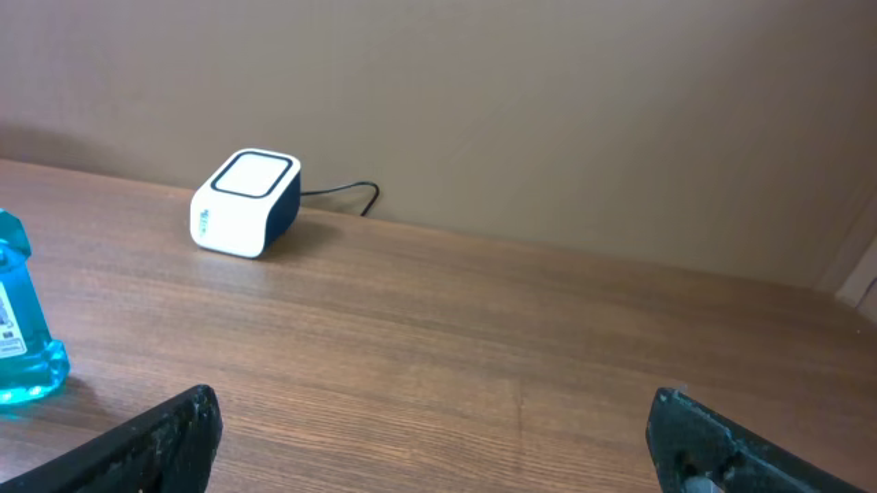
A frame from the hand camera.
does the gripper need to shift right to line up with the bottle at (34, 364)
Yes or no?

no

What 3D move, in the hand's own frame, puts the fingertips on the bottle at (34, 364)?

left 260 millimeters, down 118 millimeters, forward 154 millimeters

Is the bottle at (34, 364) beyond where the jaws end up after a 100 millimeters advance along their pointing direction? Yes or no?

yes

